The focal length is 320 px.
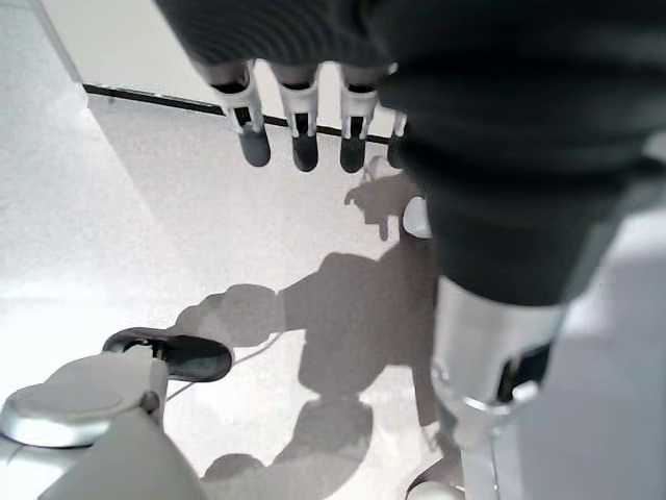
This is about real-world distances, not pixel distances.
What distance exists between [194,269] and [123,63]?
340mm

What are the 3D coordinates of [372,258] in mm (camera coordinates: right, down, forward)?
(89, -34, 658)

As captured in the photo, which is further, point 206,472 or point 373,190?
point 373,190

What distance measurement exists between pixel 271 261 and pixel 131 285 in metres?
0.226

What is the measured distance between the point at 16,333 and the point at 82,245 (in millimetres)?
152

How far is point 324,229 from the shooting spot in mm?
640

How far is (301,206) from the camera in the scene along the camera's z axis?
63.5cm

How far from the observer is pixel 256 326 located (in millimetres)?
563

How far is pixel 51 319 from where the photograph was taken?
1.581 feet

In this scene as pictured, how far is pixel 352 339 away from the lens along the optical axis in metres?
0.610

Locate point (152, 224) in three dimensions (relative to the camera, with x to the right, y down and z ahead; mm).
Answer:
(-299, -86, 550)

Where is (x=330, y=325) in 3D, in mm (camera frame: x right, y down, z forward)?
(3, 94, 603)

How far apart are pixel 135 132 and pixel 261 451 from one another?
58.4cm

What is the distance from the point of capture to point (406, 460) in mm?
594

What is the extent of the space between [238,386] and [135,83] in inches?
21.38

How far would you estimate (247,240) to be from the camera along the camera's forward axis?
1.940ft

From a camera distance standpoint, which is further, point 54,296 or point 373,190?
point 373,190

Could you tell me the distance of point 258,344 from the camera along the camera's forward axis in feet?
1.830

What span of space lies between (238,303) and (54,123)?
1.385 ft

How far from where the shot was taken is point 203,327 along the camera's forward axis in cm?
53.8
